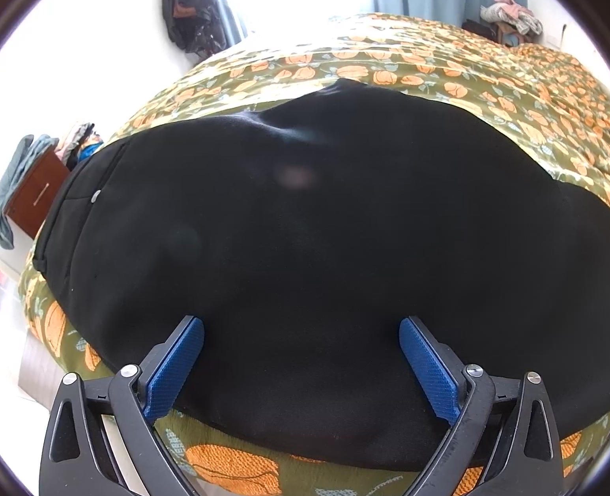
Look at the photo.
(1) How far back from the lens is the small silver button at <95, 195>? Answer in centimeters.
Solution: 14.6 centimeters
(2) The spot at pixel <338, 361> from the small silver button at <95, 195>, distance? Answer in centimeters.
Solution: 21.9 centimeters
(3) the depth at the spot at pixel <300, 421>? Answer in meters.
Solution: 0.077 meters
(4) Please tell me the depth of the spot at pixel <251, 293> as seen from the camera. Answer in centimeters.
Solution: 10.5 centimeters
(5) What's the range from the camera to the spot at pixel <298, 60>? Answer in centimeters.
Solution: 31.3 centimeters
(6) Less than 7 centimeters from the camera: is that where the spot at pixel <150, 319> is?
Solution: nope
